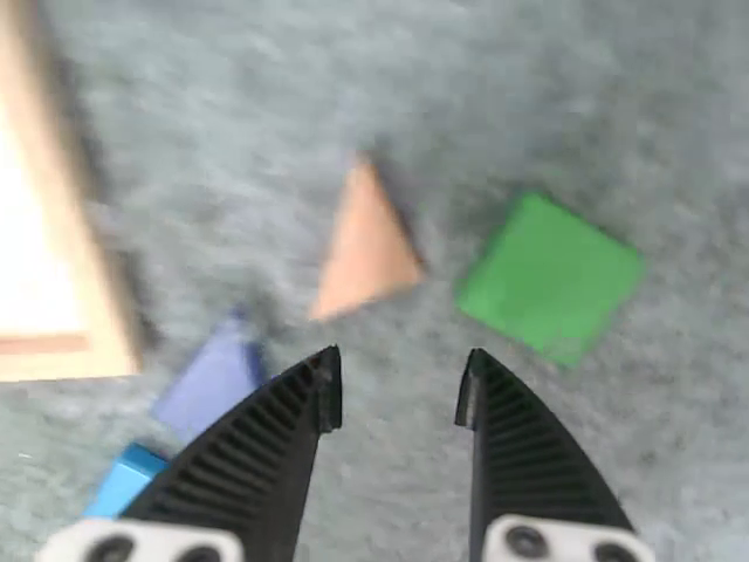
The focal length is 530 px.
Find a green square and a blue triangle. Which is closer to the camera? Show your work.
Green square: pixel (549, 275), depth: about 13.3 cm
Blue triangle: pixel (122, 481), depth: about 17.2 cm
Comparison: 13.3 < 17.2
Answer: green square
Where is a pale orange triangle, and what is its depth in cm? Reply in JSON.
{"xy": [364, 244], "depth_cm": 13.6}
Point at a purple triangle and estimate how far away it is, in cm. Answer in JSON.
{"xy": [213, 379], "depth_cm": 15.6}
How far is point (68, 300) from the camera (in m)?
0.15
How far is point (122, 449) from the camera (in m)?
0.18
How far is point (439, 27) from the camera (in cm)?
11.8
